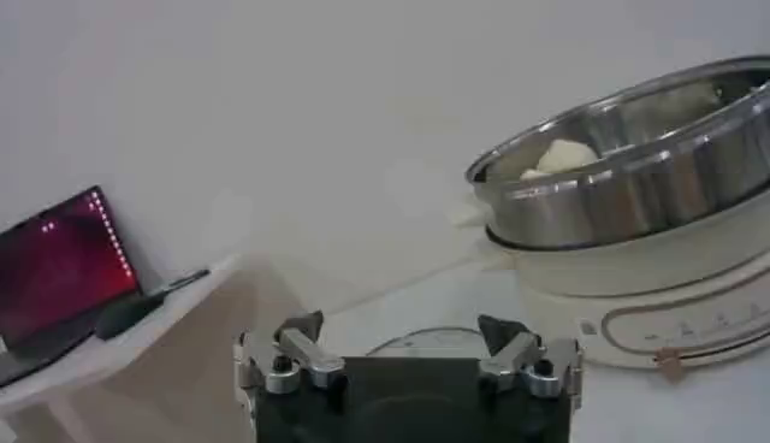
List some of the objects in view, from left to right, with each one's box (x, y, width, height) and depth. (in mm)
- laptop: [0, 187, 142, 199]; 847 mm
- black computer mouse: [94, 296, 71, 43]; 609 mm
- white electric cooker: [455, 57, 315, 320]; 309 mm
- stainless steel pot: [467, 57, 303, 193]; 281 mm

